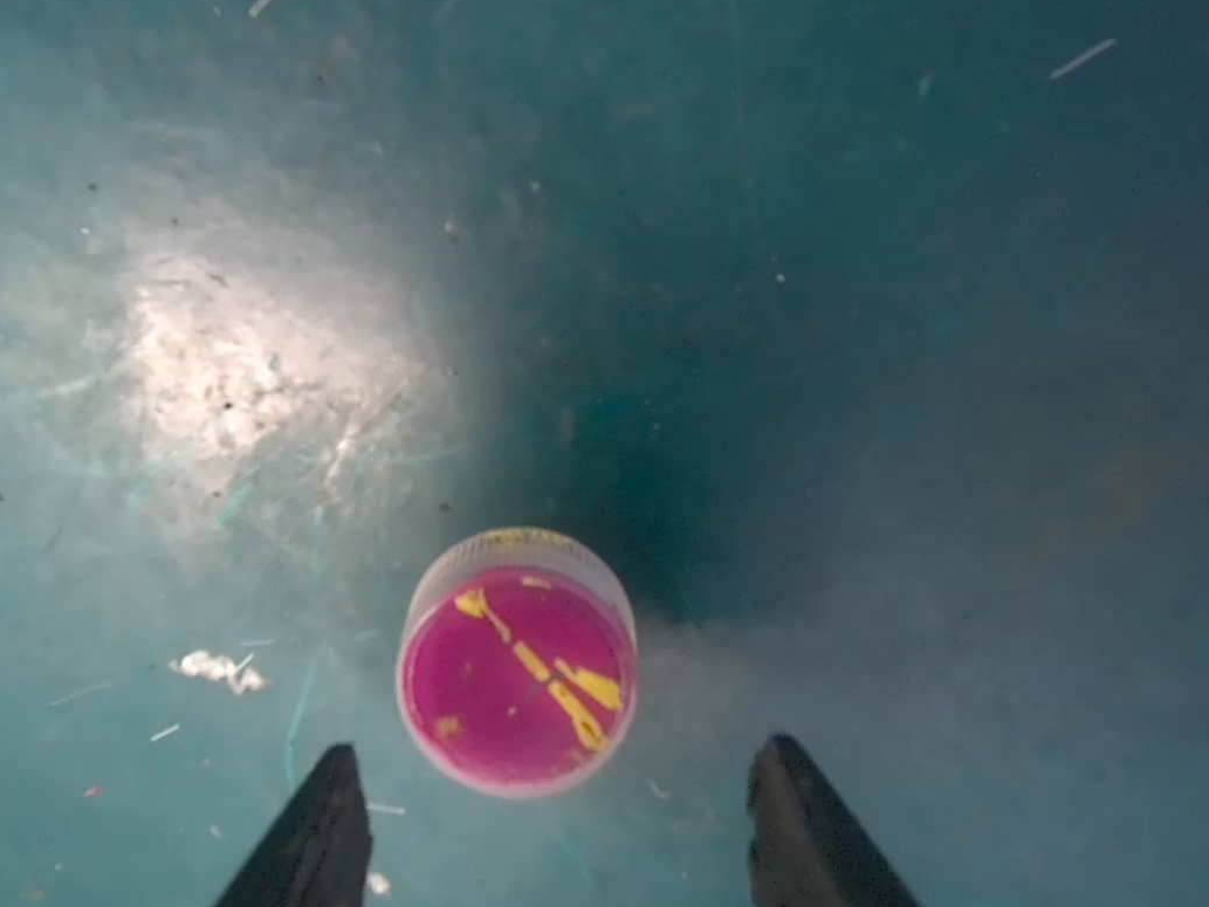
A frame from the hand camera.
How far from the camera would you say the lid seen at (522, 654) is in cm?
Answer: 9cm
Can you tell whether the lid seen at (522, 654) is broader than 4.2cm?
Answer: no
